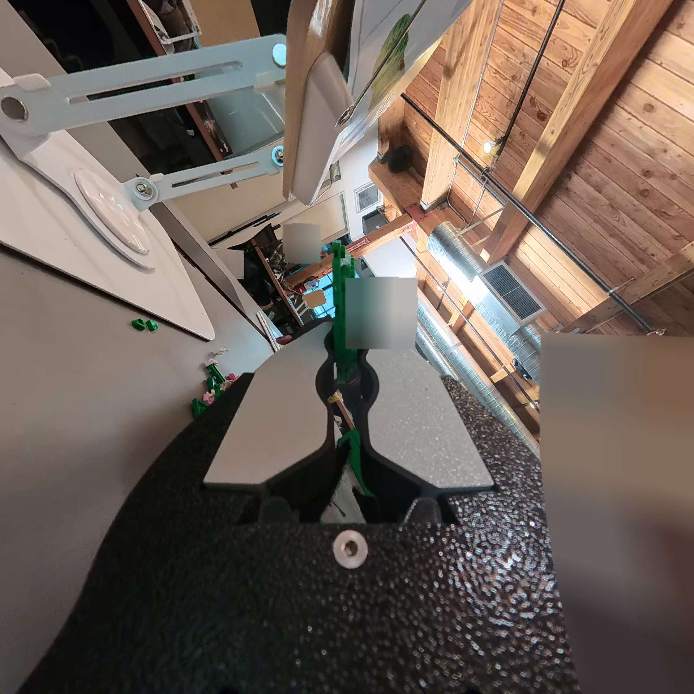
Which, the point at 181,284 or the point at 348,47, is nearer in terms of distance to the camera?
the point at 348,47

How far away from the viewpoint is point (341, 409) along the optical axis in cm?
208.2

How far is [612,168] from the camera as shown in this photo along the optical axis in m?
2.26

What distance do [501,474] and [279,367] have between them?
0.07 metres

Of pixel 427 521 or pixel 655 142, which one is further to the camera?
pixel 655 142

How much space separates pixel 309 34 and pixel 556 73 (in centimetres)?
339.8

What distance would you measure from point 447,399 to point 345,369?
4.8 cm

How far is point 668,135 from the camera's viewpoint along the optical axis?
1.90 metres

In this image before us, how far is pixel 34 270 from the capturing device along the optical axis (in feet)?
0.43

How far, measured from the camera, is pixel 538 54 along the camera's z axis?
2241 mm

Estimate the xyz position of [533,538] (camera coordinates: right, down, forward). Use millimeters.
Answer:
(35, 36, 55)

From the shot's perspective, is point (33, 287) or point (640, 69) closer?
point (33, 287)

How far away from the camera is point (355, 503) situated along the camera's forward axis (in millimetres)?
543

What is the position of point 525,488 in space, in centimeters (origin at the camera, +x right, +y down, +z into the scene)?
(3.9, 3.1, 6.3)

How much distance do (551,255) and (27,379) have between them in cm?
396.9

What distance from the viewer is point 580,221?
8.801 feet

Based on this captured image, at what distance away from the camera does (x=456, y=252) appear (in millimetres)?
3307
